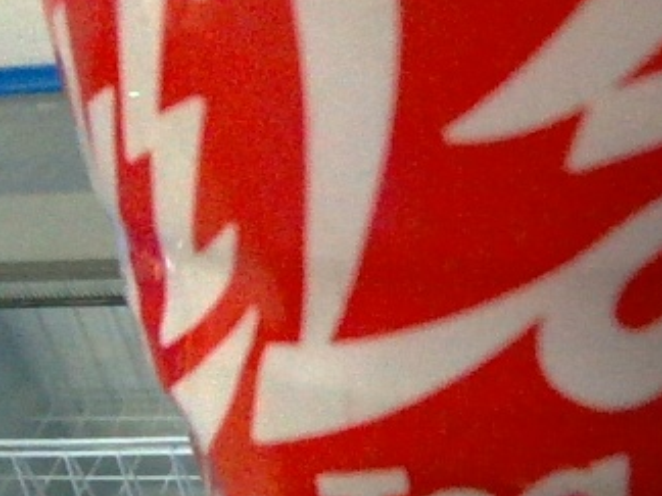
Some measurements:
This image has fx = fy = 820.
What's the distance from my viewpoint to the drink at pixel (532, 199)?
6.4 centimetres.
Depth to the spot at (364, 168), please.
6.6 centimetres.
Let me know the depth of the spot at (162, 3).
6.9 centimetres.
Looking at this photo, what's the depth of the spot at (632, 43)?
6.1 centimetres.
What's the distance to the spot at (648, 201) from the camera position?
6.4 centimetres.
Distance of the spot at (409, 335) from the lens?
6.7 centimetres.
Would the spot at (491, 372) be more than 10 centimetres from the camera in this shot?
No.
